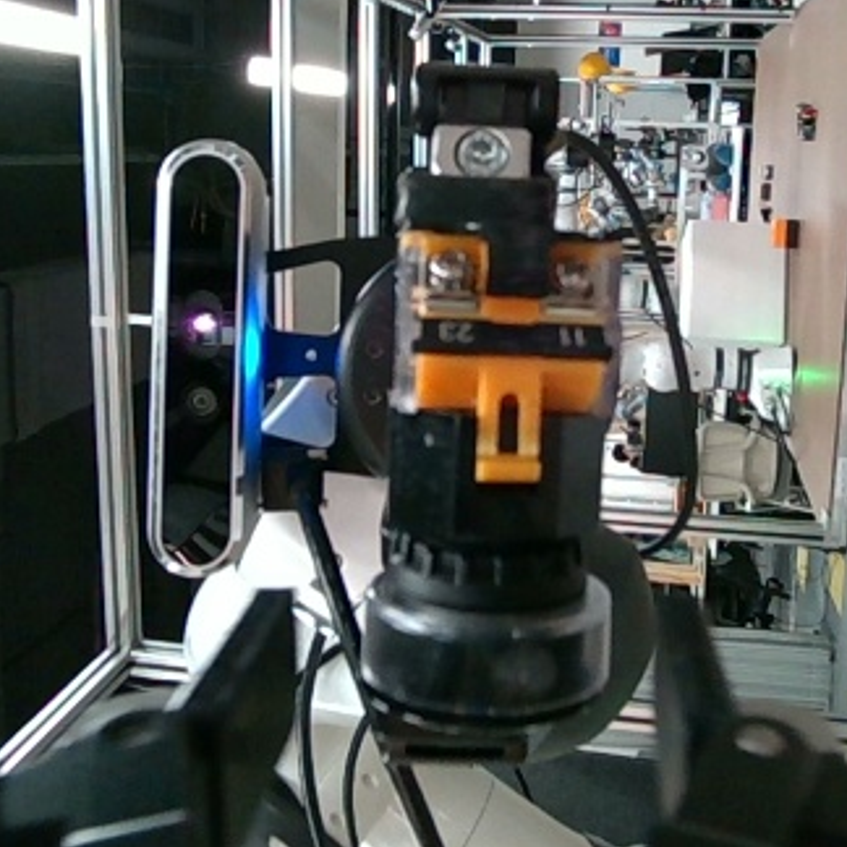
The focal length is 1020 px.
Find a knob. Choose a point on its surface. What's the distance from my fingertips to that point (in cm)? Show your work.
Where the fingertips would meet: at (478, 644), depth ≈ 16.4 cm
Knob: at (490, 615), depth ≈ 13.3 cm
Ahead = object depth − fingertip depth = 13.3 − 16.4 = -3.1 cm
Right of the fingertips ≈ 0.4 cm
Down from the fingertips ≈ -1.5 cm
Straight-line distance = √(ahead² + right² + down²) = √((-3.1)² + 0.4² + (-1.5)²) = 3.5 cm
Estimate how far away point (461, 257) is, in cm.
13.1
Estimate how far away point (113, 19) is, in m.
1.364
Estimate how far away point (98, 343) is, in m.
1.440
